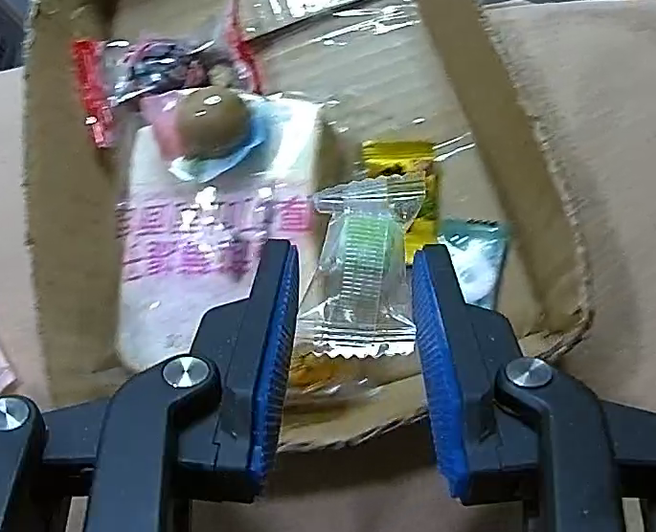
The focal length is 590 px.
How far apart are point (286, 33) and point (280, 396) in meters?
0.202

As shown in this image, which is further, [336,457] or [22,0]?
[22,0]

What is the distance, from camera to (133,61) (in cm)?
23.6

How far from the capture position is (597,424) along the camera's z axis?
7.4cm

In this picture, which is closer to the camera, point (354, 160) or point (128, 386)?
point (128, 386)

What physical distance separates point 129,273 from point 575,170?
174 mm

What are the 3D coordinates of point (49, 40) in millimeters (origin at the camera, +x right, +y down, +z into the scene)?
(-126, -93, 228)

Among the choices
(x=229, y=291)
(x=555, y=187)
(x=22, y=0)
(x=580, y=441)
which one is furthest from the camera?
(x=22, y=0)

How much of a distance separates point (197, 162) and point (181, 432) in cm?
14.3

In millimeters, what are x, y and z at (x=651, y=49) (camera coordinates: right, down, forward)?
(143, -88, 218)

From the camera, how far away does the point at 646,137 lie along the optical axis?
0.213m

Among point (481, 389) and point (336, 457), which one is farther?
point (336, 457)

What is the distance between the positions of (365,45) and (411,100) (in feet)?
0.116

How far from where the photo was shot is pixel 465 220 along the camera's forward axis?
21.7cm

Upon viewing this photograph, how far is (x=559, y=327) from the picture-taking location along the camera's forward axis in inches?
7.24

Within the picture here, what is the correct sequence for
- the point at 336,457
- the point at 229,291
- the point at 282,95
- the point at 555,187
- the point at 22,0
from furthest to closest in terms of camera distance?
the point at 22,0 > the point at 282,95 > the point at 336,457 > the point at 229,291 > the point at 555,187

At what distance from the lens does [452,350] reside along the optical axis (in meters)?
0.094

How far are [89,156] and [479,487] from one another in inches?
8.47

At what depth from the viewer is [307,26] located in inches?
9.95

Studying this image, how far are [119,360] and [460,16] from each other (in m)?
0.176

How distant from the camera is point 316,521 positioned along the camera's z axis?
0.216 meters

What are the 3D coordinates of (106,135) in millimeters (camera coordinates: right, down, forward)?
(-97, -53, 241)

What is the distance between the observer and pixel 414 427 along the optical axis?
0.215 m
